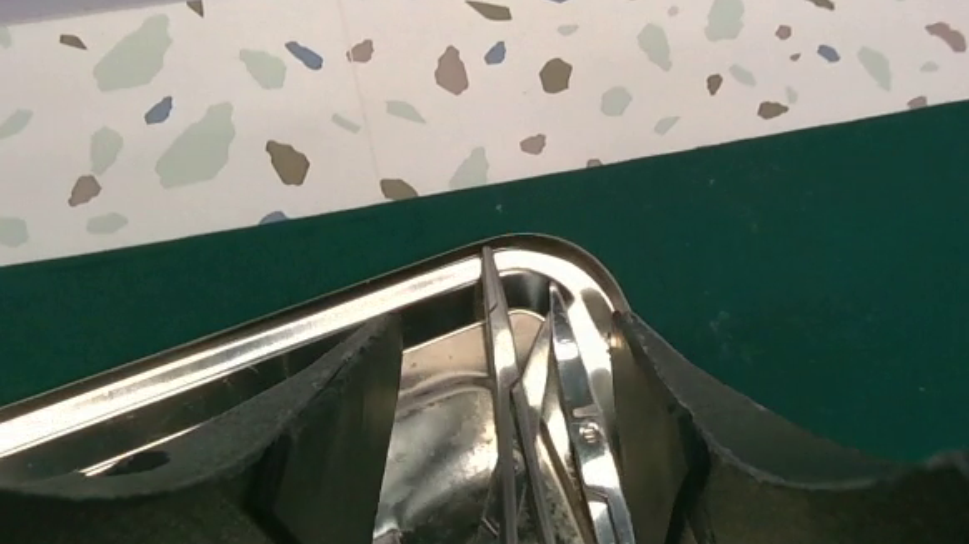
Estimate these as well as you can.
Input: If the end effector travels 1.7 in straight along where it's pointed, does it stop short of the steel tray at pixel (250, 351)?
Output: no
Input: The gripper needs to line up with the steel tray at pixel (250, 351); what side-to-side move does that take?
Output: 3.1 in to the left
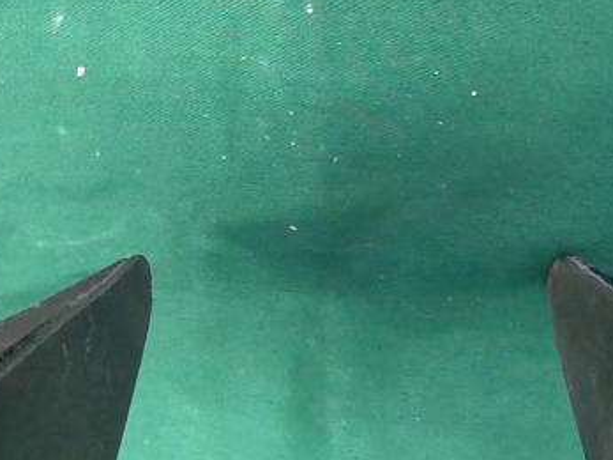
Input: If the end effector travels 2 in straight along where it's pointed, does it stop short of the green drape at pixel (341, 22)?
Output: no
